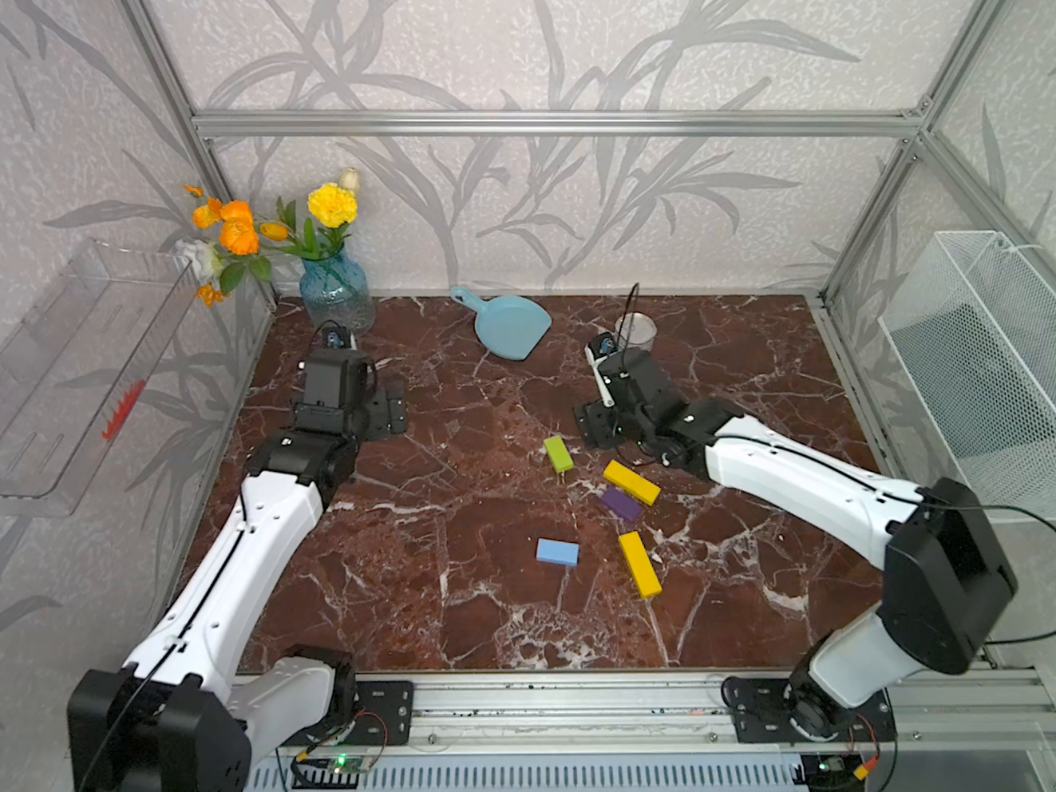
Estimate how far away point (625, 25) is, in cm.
86.9
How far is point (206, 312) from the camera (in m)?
1.05
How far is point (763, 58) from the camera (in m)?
0.91
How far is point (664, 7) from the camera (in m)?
0.85
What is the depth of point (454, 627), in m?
0.82
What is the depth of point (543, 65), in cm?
91.5
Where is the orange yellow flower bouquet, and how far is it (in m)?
(245, 245), 0.808 m
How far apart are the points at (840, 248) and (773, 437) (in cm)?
78.9
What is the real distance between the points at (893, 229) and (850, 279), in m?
0.15
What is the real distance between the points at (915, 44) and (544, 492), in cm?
88.7
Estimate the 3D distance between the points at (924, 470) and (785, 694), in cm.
48.8
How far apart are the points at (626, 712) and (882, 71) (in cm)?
101.3
